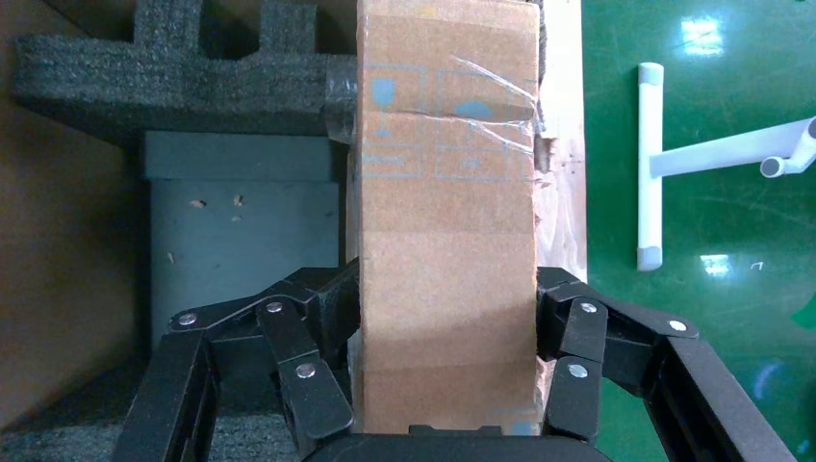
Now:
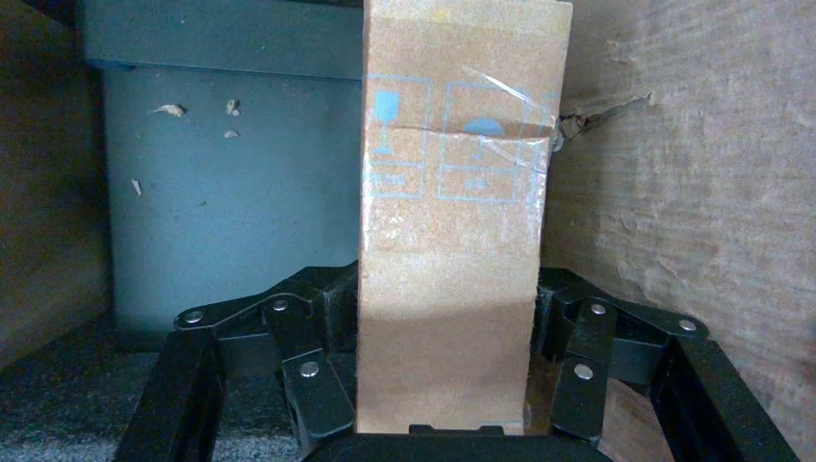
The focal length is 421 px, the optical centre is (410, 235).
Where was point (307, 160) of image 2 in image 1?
[289, 233]
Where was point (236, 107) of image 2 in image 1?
[240, 200]
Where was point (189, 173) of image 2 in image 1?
[207, 246]
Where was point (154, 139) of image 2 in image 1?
[184, 224]
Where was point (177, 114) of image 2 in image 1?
[200, 206]
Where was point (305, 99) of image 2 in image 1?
[287, 192]
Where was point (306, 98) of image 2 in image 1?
[287, 192]
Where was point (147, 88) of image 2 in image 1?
[180, 191]
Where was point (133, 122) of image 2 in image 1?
[170, 214]
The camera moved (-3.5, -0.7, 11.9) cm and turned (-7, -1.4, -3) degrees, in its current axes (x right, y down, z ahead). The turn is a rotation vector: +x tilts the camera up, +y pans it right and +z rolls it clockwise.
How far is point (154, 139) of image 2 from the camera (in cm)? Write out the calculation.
Match in image 1: (184, 224)
Lens distortion: small
With the camera's turn undone = (184, 224) rotated by (7, 1.4, 3) degrees = (197, 161)
Disparity in x = 197 - 154 = 43 px
Pixels from centre = 197 - 410 = -213 px
Depth = (focal length * move right - pixels from centre * move ahead) / disparity = (421 * (-3.5) - (-213) * 11.9) / 43 = (-1473.5 - (-2534.7)) / 43 = 1061.2 / 43 = 24.7 cm
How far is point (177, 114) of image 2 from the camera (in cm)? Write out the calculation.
Match in image 1: (200, 206)
Lens distortion: small
With the camera's turn undone = (200, 206) rotated by (7, 1.4, 3) degrees = (212, 143)
Disparity in x = 212 - 177 = 35 px
Pixels from centre = 212 - 410 = -198 px
Depth = (focal length * move right - pixels from centre * move ahead) / disparity = (421 * (-3.5) - (-198) * 11.9) / 35 = (-1473.5 - (-2356.2)) / 35 = 882.7 / 35 = 25.2 cm
